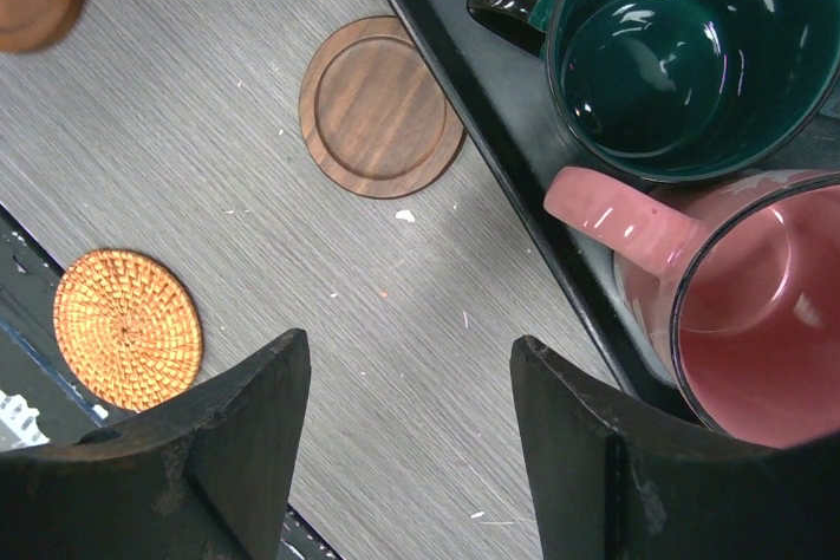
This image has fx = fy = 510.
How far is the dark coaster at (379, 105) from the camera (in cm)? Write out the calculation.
Actual span ≈ 9.0 cm
Edge pixels: (325, 40), (419, 190)
Apparent span = sqrt((419 - 325)^2 + (190 - 40)^2) = 177 px
Depth = focal length * actual span / apparent span = 510 * 9.0 / 177 = 25.9 cm
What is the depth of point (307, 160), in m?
0.282
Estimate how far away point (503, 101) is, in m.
0.253
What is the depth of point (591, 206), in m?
0.157
